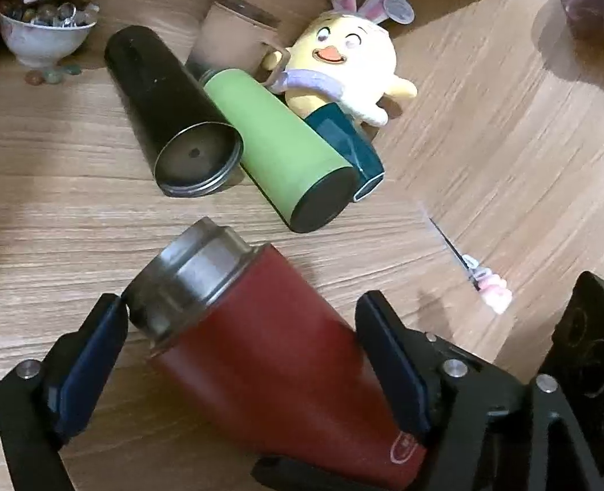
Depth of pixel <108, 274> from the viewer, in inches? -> Somewhere near 6.1 inches.
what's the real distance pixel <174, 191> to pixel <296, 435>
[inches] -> roughly 7.0 inches
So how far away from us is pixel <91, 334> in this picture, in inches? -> Around 3.2 inches.
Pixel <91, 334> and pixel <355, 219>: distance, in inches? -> It's about 11.5 inches.
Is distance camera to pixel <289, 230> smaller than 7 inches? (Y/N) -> N.
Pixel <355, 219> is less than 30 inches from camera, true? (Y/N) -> Y.
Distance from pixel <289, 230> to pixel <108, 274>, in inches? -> 5.8 inches
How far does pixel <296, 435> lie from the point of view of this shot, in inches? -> Estimated at 3.8 inches.
